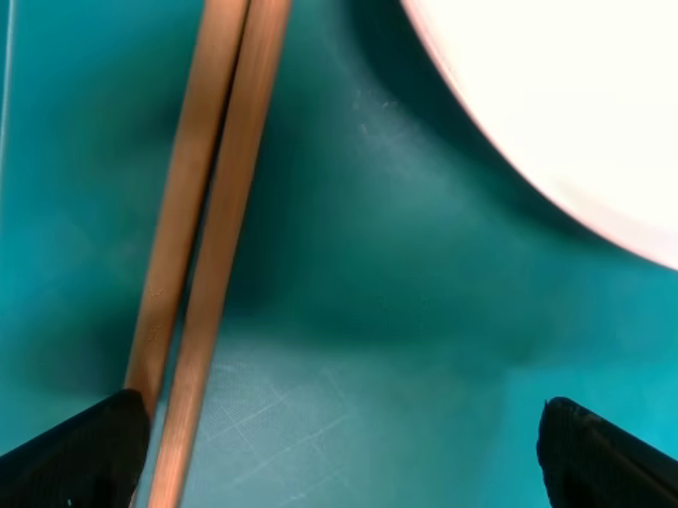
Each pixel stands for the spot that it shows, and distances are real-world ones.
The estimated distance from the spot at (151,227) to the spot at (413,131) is 5.8 centimetres.
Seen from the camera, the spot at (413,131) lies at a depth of 9.6 centimetres.
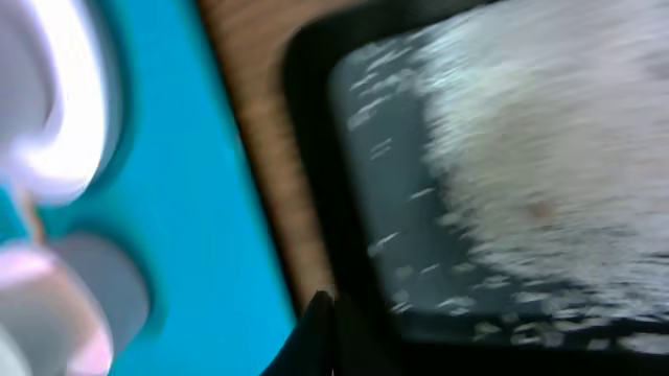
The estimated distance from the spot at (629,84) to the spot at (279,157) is 15.9 centimetres.
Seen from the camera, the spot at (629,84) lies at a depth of 12.6 centimetres.
